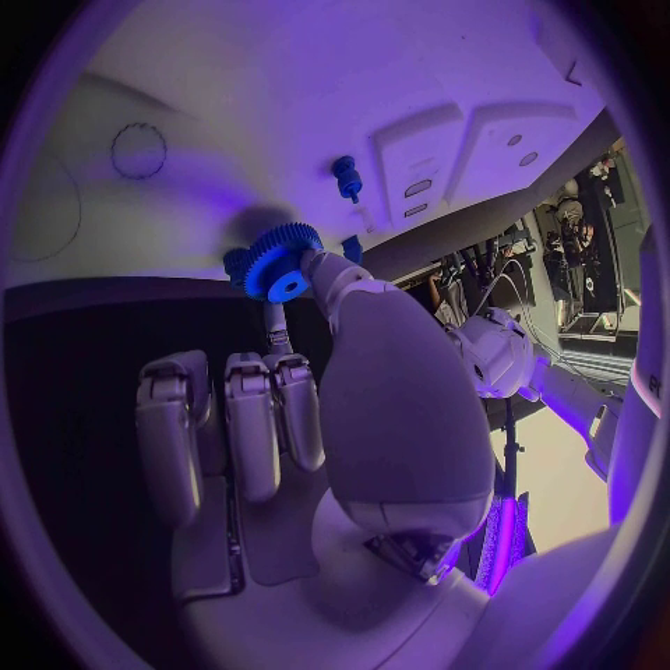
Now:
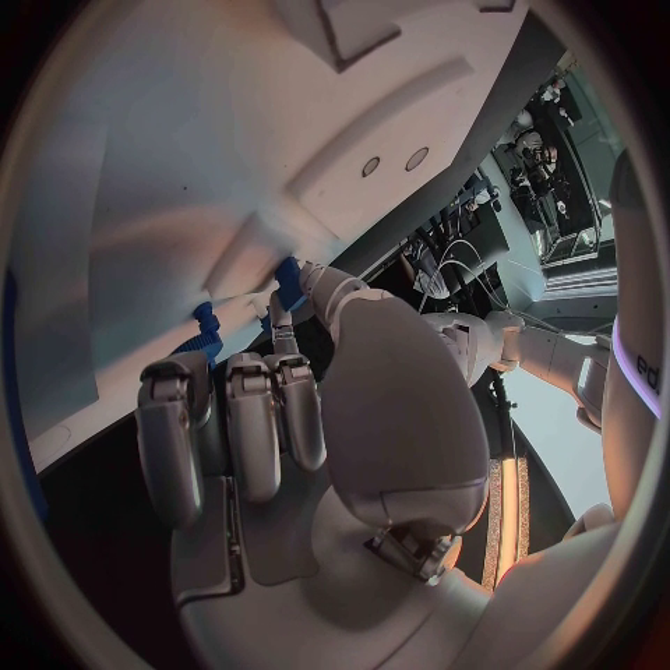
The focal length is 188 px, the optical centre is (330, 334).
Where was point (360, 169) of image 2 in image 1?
[509, 138]
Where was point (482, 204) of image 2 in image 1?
[517, 254]
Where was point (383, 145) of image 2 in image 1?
[526, 132]
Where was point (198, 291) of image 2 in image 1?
[369, 134]
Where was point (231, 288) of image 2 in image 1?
[396, 156]
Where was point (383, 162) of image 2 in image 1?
[517, 145]
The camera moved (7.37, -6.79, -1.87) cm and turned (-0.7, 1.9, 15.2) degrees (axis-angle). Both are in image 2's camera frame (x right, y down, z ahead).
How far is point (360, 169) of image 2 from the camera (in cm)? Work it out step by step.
Same point in image 1: (509, 138)
Lens distortion: too large to triangulate
Depth by eye ≈ 8.7 cm
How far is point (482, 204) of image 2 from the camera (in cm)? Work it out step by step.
Same point in image 1: (517, 254)
Lens distortion: too large to triangulate
Depth by eye ≈ 96.3 cm
